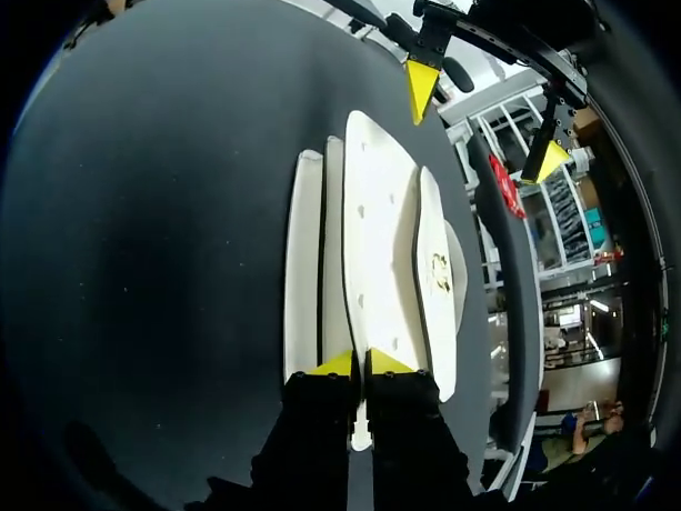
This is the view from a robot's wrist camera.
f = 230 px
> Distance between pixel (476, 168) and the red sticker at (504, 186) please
Looks like 18.5 centimeters.
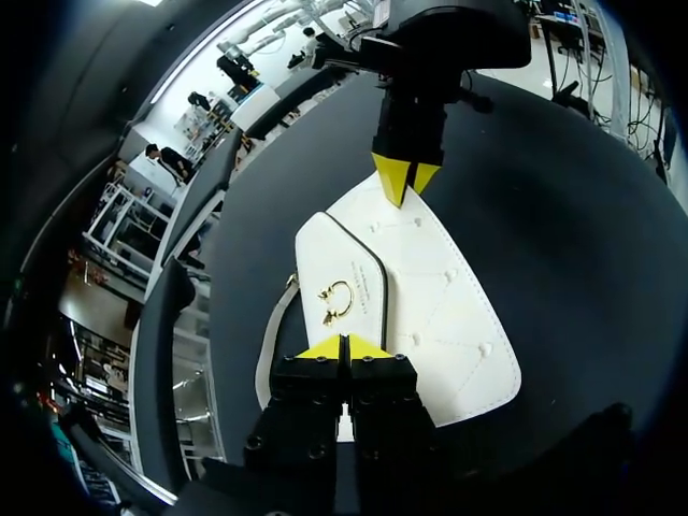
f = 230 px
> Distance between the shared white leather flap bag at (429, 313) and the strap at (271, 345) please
Looks like 20.4 centimeters.
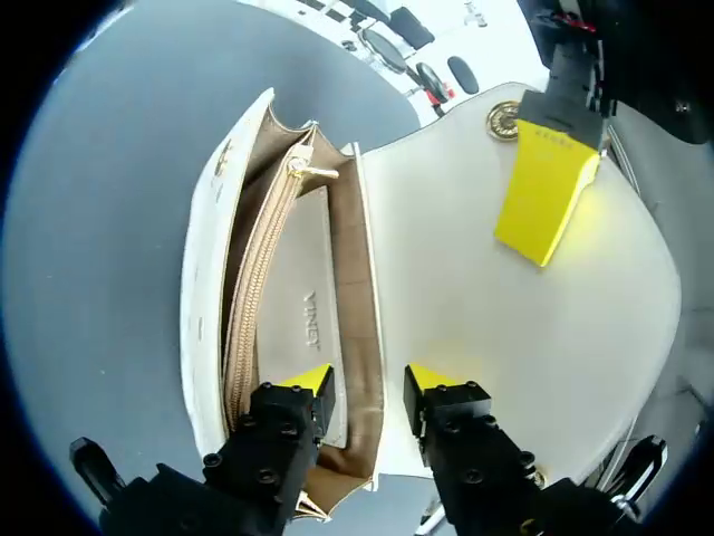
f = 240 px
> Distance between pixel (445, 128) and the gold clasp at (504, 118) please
Looks like 3.0 centimeters.
